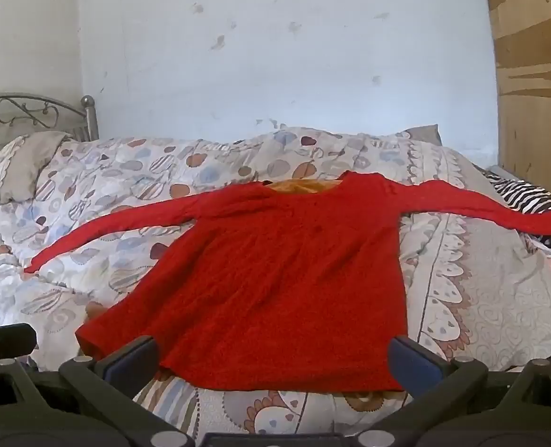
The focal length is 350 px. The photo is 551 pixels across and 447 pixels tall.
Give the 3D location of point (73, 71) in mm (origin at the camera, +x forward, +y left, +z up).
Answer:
(1764, 1222, 961)

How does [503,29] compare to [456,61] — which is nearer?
[503,29]

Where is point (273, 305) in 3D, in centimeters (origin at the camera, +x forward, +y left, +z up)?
(33.4, 0.2, -7.9)

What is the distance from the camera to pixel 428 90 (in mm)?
1455

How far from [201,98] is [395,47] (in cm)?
99.9

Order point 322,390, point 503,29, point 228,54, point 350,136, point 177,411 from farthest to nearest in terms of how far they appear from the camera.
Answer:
1. point 228,54
2. point 503,29
3. point 350,136
4. point 177,411
5. point 322,390

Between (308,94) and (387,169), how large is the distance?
98.1 centimetres

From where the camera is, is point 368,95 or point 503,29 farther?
point 368,95

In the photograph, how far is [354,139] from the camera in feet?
3.06

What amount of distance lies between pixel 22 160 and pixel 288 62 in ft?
4.04

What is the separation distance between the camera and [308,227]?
0.51m

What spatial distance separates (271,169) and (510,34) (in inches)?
47.18

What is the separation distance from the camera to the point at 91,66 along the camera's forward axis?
1832 mm

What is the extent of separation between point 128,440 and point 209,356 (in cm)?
25.9

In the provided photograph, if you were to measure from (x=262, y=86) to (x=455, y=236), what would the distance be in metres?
1.42

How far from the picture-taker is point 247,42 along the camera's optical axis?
5.236ft

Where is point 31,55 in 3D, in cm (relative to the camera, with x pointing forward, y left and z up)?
(142.6, 131.1, 95.2)

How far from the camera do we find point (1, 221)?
0.81 metres

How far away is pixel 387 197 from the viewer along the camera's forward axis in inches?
24.46

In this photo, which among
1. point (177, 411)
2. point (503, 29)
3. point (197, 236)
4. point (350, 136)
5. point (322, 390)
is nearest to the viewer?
point (322, 390)

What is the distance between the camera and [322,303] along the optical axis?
31.5cm

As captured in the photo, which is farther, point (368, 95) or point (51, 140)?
point (368, 95)

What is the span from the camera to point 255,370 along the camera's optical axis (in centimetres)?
26.3
